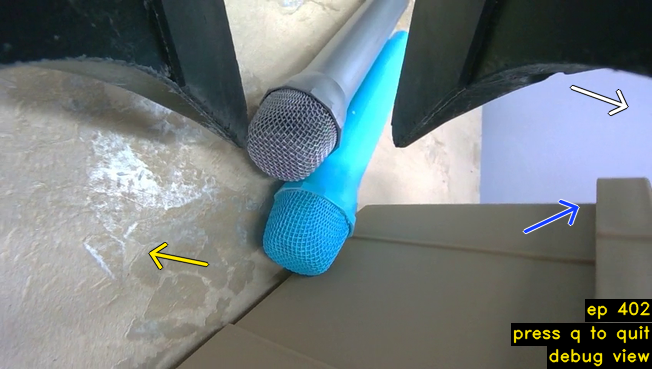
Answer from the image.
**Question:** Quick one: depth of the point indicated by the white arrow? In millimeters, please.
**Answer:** ~511 millimetres

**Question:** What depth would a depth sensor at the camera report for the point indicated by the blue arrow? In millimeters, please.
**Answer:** ~171 millimetres

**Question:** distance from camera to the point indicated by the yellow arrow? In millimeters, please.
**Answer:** ~149 millimetres

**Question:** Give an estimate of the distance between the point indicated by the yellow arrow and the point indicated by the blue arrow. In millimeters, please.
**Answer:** ~210 millimetres

